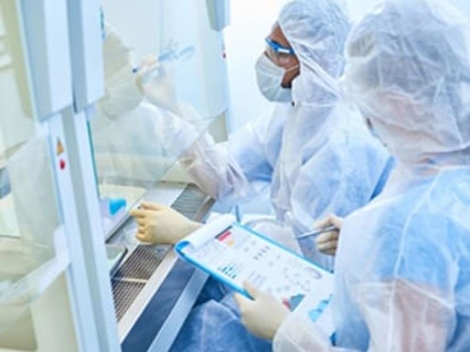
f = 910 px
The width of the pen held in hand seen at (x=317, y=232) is 1 cm.
